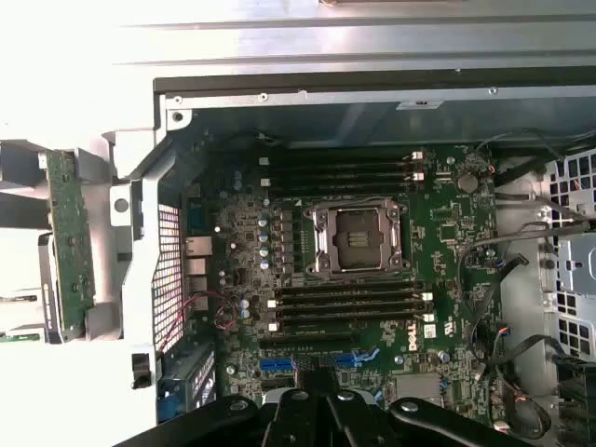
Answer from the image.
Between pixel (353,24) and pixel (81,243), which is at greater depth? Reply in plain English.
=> When pixel (353,24) and pixel (81,243) are compared by camera distance, the farther is pixel (353,24).
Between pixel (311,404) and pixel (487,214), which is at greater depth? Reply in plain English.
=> When pixel (311,404) and pixel (487,214) are compared by camera distance, the farther is pixel (487,214).
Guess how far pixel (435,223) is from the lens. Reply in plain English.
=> Pixel (435,223) lies at roughly 36.6 cm from the camera.
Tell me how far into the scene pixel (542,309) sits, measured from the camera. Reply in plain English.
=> From where the picture was taken, pixel (542,309) is about 37.3 cm away.
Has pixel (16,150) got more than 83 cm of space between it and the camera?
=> No.
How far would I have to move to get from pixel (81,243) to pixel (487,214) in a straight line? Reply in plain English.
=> The straight-line distance between pixel (81,243) and pixel (487,214) is 39.2 cm.
